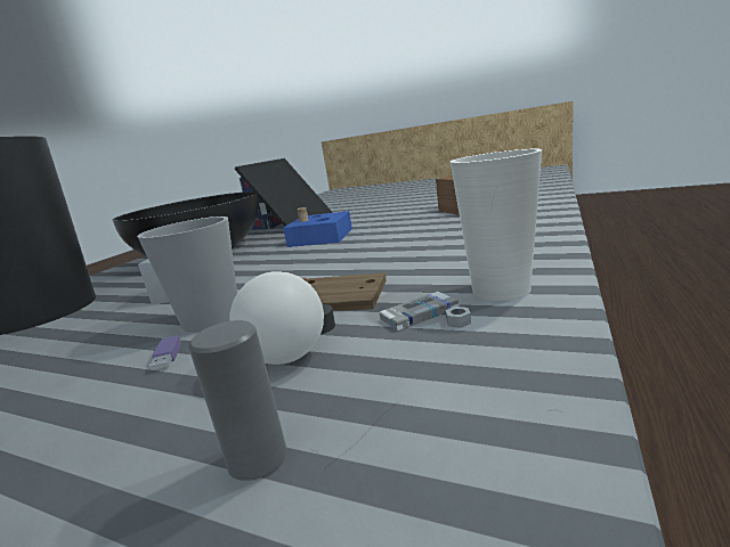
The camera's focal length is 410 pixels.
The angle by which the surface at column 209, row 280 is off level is 83°.
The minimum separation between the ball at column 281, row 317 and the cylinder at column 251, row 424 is 5.0 centimeters.
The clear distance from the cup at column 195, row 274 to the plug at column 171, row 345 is 2.0 centimeters.
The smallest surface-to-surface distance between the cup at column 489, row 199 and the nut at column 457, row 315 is 3.4 centimeters.
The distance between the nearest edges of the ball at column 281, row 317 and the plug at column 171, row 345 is 6.0 centimeters.
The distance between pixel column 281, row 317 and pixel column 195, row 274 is 12.4 centimeters.
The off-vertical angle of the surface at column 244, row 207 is 6°.
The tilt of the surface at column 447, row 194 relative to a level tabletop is 90°.
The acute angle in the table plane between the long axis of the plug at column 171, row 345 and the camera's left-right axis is 77°.
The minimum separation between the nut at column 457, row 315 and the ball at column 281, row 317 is 8.7 centimeters.
